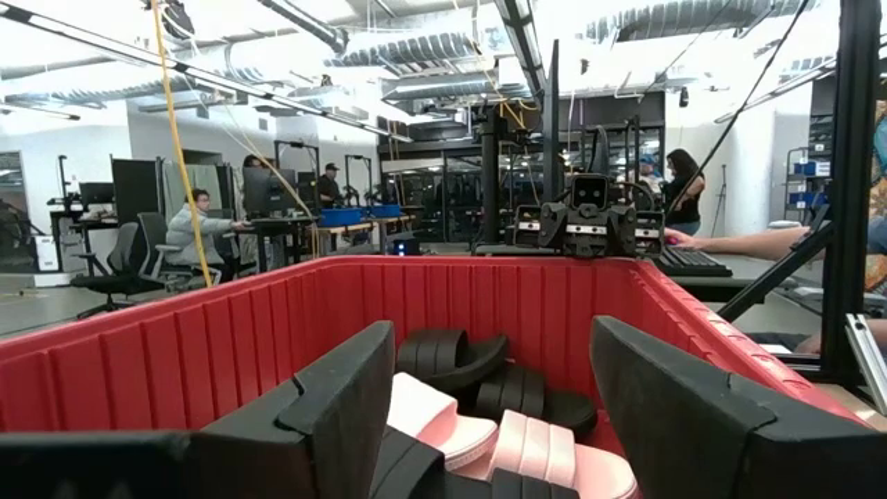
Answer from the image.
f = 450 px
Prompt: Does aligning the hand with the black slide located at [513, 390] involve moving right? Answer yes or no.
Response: Yes.

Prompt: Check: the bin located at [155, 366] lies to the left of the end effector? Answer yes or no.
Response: Yes.

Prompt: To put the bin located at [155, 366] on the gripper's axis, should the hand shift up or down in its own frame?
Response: Down.

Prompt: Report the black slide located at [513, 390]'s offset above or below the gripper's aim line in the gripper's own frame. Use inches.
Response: Down by 10.7 in.

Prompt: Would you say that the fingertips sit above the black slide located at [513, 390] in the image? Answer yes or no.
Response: Yes.

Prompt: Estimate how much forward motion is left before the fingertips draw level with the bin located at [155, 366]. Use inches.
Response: Around 8.1 in.

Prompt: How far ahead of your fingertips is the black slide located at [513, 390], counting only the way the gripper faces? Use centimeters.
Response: Around 34.1 cm.

